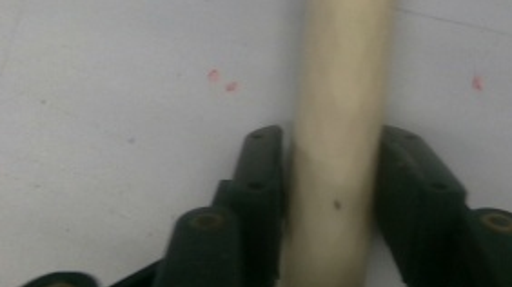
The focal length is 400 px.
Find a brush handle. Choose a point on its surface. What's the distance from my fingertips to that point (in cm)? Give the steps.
Where the fingertips would meet: at (328, 171), depth ≈ 11.2 cm
Brush handle: at (340, 95), depth ≈ 8.4 cm
Ahead = object depth − fingertip depth = 8.4 − 11.2 = -2.8 cm
Right of the fingertips ≈ 0.0 cm
Down from the fingertips ≈ -1.8 cm
Straight-line distance = √(ahead² + right² + down²) = √((-2.8)² + 0.0² + (-1.8)²) = 3.3 cm
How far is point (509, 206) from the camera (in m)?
0.11
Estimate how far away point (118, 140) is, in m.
0.11
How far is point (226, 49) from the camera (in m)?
0.12
